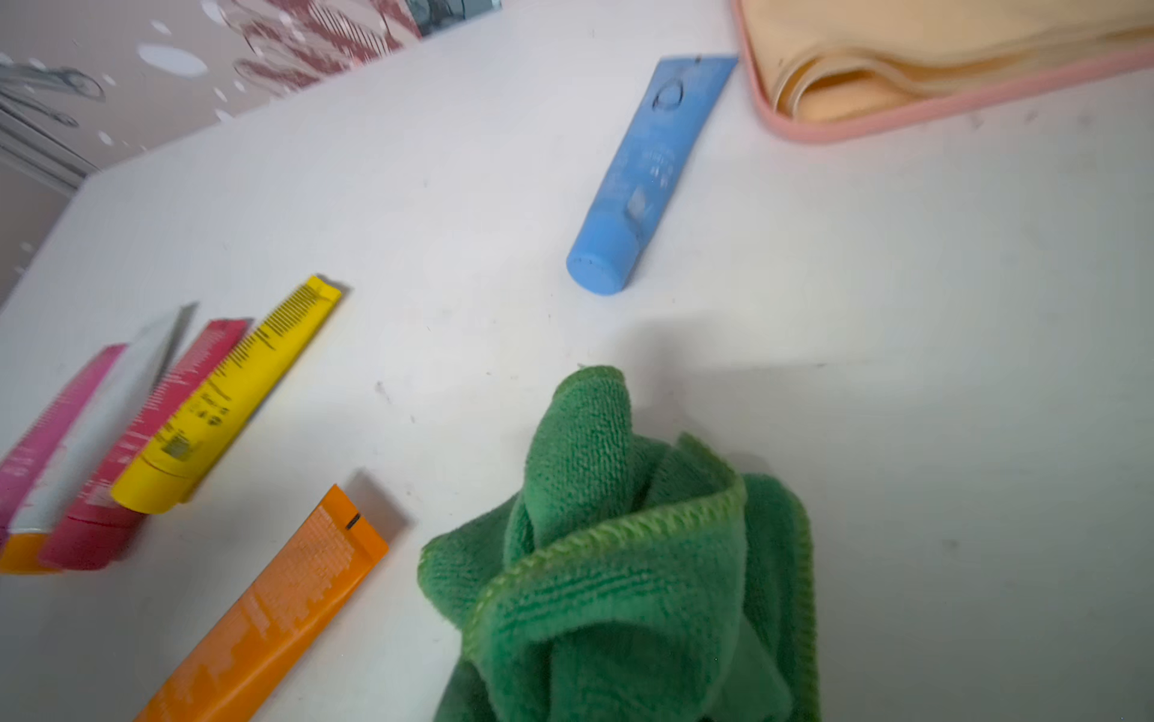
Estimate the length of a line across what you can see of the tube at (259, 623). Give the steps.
True span ≈ 3.5 cm
Opposite edges: (235, 603), (299, 658)
Span in pixels = sqrt((299 - 235)^2 + (658 - 603)^2) = 84 px
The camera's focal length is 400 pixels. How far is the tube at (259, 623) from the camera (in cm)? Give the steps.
Distance = focal length * true span / span in pixels = 400 * 3.5 / 84 = 16.7 cm
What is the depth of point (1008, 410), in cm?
12.3
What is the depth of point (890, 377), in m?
0.135
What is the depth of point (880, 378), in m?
0.136
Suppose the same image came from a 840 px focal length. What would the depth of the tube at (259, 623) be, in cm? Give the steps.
Distance = focal length * true span / span in pixels = 840 * 3.5 / 84 = 35.0 cm
